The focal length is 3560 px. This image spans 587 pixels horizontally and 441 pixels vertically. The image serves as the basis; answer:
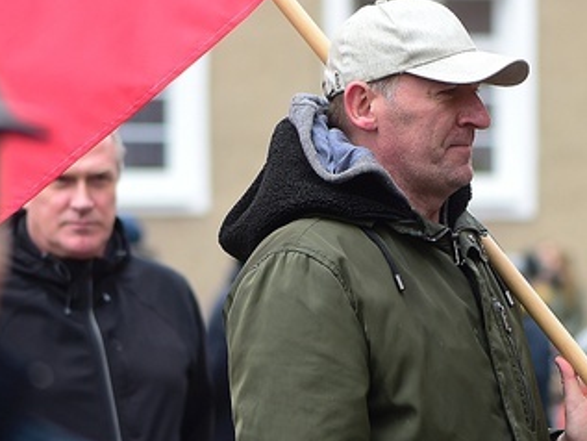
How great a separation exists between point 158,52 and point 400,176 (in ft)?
3.40

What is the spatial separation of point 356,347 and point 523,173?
67.6 feet

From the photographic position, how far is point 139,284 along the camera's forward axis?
964cm

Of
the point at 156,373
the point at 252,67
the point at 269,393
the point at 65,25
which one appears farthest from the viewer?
the point at 252,67

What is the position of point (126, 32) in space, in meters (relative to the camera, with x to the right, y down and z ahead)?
(-0.36, -0.40, 7.66)

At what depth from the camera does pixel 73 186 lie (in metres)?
9.20

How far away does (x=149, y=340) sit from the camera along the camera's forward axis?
945cm

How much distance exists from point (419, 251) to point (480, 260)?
0.32m

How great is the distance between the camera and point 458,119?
682cm

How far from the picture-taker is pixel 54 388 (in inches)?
350

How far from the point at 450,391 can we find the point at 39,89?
5.12 ft

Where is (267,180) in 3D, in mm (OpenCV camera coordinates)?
(-49, -75, 6719)

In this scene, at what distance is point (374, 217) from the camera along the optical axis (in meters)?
6.51

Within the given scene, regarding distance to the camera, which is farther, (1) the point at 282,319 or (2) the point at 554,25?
(2) the point at 554,25

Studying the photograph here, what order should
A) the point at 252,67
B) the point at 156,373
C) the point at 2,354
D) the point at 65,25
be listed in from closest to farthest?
the point at 2,354 < the point at 65,25 < the point at 156,373 < the point at 252,67

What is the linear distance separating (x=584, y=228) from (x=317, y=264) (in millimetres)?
20541

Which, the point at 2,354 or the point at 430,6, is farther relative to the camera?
the point at 430,6

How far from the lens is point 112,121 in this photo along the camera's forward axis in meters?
7.47

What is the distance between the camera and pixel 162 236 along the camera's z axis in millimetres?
26142

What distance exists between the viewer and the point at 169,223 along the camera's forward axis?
26.1 meters

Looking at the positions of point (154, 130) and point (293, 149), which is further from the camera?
point (154, 130)

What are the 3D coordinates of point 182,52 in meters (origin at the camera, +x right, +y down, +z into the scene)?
(-0.24, -0.36, 7.63)

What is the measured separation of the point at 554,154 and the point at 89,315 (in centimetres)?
1767
